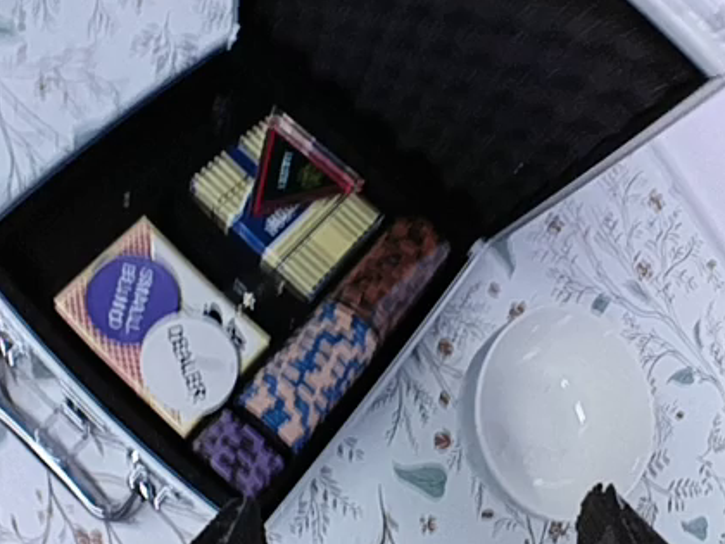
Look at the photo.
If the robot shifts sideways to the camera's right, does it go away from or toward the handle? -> away from
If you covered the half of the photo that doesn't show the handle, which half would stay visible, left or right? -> left
